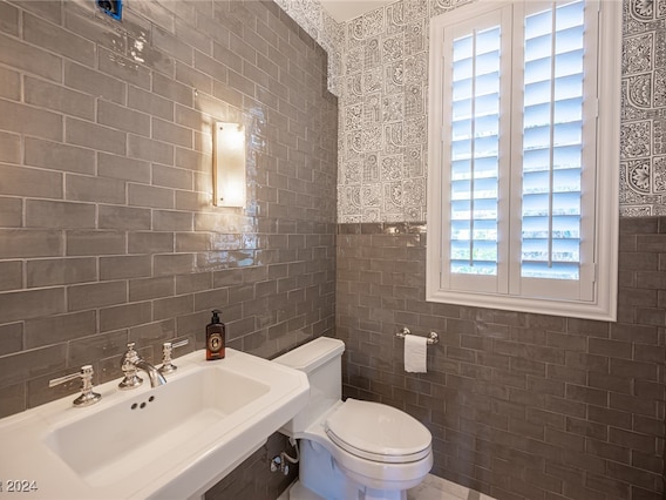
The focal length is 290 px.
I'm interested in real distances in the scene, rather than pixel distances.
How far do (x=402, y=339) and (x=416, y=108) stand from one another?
147cm

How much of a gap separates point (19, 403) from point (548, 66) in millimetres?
2398

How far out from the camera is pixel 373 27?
1.91 metres

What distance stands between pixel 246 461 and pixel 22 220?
1.30 m

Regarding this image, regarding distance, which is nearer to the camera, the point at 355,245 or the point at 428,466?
the point at 428,466

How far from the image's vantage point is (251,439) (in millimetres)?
796

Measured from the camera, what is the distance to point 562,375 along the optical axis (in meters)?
1.43

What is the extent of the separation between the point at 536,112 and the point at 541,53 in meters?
0.29

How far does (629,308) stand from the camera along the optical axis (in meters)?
1.30

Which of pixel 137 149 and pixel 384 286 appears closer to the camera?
pixel 137 149

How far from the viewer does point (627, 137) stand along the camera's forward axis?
1.27 m

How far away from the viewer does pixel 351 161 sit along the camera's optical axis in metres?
2.05

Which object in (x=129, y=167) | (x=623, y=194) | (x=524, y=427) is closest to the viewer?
(x=129, y=167)

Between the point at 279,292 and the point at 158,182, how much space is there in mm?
812

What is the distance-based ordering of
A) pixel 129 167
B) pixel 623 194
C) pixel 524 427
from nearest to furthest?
1. pixel 129 167
2. pixel 623 194
3. pixel 524 427

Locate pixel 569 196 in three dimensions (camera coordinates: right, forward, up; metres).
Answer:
(1.17, 1.38, 0.26)

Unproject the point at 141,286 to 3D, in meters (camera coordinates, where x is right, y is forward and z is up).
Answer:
(-0.68, 1.07, -0.13)

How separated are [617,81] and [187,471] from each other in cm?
213

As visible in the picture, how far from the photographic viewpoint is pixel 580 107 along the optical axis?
4.42 ft

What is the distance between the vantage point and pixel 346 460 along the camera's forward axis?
4.42 feet

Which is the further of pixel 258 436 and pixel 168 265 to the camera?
pixel 168 265

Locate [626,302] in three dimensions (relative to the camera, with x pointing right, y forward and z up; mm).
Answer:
(1382, 1301, -245)

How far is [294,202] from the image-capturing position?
5.72 feet
